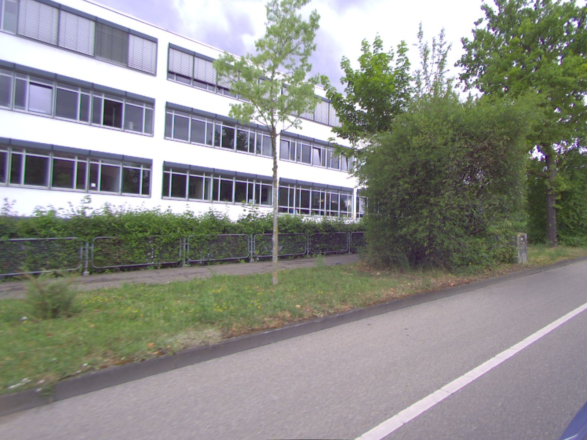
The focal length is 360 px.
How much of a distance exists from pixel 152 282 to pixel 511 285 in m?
8.17

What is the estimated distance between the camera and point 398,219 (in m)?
9.81

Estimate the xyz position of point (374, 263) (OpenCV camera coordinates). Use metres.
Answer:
(2.25, 1.18, 10.06)

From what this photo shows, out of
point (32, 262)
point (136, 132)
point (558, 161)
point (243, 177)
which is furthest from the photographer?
point (243, 177)

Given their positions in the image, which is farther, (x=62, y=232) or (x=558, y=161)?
(x=558, y=161)

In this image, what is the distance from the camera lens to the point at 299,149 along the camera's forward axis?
3480 centimetres

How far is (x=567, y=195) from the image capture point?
1811cm

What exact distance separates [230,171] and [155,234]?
15653mm

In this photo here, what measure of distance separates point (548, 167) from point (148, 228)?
67.9 feet

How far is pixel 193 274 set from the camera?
829 centimetres

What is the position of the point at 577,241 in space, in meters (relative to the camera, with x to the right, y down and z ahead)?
(13.81, 0.99, 17.11)

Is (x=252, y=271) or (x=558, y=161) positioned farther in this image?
(x=558, y=161)

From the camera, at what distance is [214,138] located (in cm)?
3144

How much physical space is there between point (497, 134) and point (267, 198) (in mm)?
21658

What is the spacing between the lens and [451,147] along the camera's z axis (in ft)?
26.3

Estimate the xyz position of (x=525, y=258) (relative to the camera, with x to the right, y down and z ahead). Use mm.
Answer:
(7347, 1174, 11215)

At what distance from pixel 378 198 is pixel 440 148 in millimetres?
1802

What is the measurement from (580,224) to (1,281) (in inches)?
916

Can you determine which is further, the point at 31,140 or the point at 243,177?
the point at 243,177

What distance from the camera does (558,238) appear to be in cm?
1682

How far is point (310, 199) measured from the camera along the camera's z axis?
38.4 metres

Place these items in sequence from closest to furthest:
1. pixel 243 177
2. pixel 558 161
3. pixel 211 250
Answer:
pixel 211 250, pixel 558 161, pixel 243 177

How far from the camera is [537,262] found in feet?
36.1
